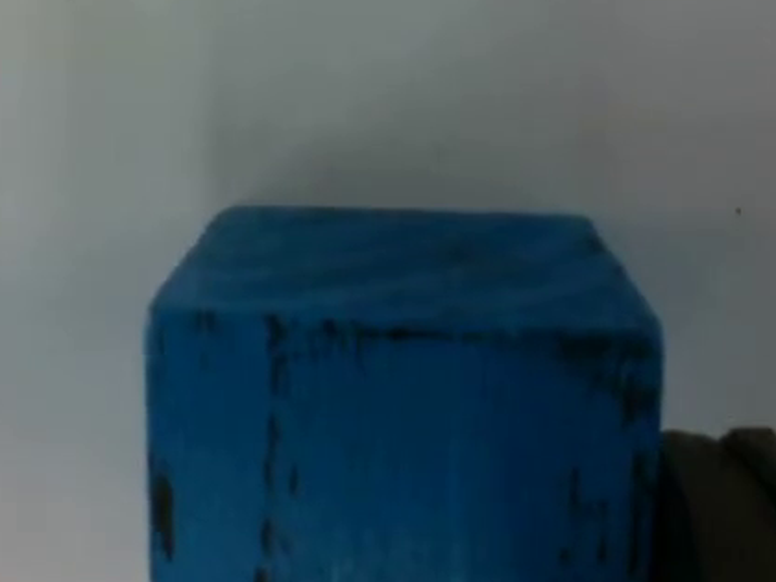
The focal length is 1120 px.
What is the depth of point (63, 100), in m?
0.16
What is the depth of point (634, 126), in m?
0.14
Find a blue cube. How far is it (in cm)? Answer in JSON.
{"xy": [403, 403], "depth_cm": 10.4}
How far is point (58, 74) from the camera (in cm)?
15.5
